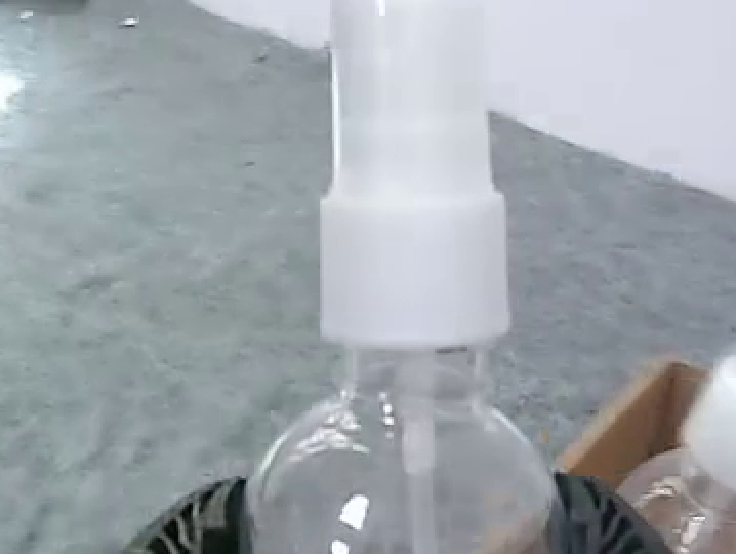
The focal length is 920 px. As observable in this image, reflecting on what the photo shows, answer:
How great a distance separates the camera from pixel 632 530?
0.10 metres

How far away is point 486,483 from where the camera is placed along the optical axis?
11.0cm

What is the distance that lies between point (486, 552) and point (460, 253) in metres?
0.04

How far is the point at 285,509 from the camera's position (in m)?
0.12

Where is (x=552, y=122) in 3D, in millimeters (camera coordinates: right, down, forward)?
(128, -108, 639)

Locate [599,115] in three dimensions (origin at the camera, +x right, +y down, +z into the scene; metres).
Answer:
(0.156, -0.108, 0.616)

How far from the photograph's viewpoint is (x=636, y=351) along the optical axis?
452 mm

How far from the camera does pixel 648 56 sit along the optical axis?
0.57 m

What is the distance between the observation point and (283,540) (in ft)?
0.38

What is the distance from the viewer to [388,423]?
109 millimetres

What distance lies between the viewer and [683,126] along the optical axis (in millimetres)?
582

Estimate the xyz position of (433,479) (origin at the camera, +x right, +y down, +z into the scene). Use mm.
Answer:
(8, 24, 108)

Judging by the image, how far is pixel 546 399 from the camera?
0.43 meters
